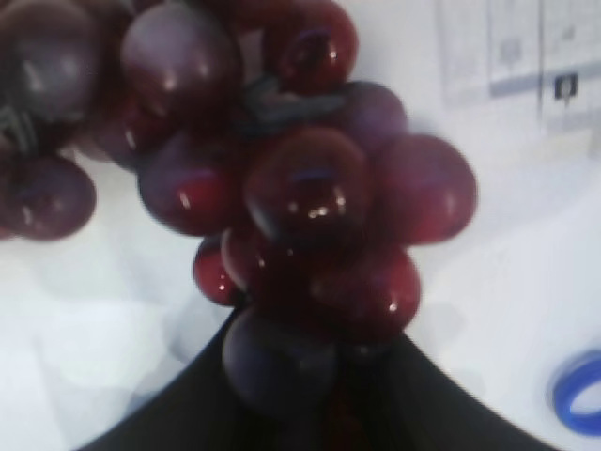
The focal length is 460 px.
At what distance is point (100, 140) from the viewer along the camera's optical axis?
0.281 feet

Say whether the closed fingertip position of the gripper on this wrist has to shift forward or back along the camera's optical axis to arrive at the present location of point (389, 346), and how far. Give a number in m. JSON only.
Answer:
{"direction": "back", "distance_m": 0.031}

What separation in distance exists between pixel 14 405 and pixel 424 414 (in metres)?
0.136

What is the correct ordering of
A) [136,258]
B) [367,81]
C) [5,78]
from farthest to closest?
[136,258] > [367,81] > [5,78]

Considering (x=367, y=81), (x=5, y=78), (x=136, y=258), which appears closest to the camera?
(x=5, y=78)

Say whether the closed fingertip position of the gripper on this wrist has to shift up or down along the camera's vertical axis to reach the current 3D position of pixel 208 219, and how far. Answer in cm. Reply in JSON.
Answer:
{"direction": "up", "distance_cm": 3.0}

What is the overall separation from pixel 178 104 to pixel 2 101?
29 mm

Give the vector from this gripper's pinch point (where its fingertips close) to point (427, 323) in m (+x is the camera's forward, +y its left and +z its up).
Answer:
(0.017, -0.035, -0.002)

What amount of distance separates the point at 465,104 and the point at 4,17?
0.092 metres

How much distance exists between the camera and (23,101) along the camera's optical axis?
0.073m

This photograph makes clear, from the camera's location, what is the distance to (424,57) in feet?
0.342

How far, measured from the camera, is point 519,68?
106 mm

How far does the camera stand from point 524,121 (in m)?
0.112

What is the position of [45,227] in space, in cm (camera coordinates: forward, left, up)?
(9.0, 4.9, -0.3)

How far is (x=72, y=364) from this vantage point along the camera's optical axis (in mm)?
139

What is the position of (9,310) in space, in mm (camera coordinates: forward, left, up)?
(130, 81, -28)

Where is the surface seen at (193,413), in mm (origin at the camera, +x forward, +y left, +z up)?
(71, 16, -31)

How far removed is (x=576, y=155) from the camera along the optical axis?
11.6cm

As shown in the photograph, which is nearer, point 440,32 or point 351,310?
point 351,310

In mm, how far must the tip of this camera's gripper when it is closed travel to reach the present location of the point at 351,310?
41

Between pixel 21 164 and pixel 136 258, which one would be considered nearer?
pixel 21 164

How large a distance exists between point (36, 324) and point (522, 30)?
14.6 centimetres

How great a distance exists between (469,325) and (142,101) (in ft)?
0.363

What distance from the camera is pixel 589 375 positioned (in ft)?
0.472

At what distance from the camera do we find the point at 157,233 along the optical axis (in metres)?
0.121

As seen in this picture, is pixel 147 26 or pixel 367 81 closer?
pixel 147 26

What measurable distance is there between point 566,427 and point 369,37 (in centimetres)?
14.4
